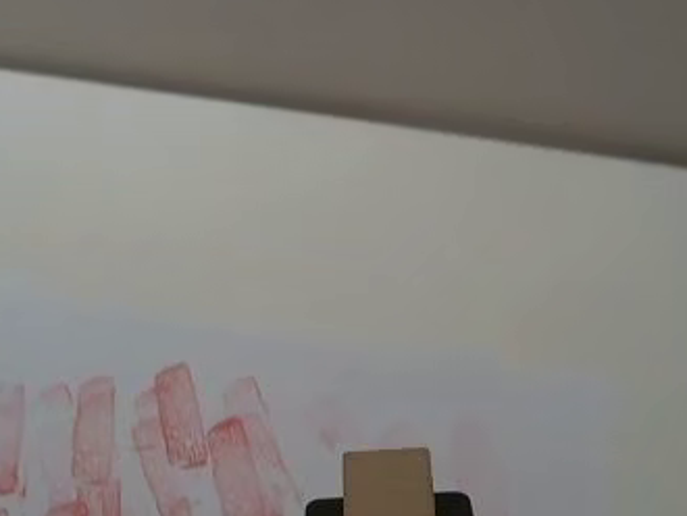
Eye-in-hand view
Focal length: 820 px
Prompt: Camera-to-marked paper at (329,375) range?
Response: About 27.7 cm from the camera.

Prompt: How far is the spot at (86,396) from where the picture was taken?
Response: About 27.3 cm from the camera.

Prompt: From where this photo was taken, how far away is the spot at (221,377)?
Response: I'd say 27.7 cm.

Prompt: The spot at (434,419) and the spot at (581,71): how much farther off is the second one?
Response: I'd say 7.8 cm.

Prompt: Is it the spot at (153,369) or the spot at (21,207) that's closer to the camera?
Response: The spot at (153,369) is the nearer one.

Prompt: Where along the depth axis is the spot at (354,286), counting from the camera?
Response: Somewhere near 30.3 cm.

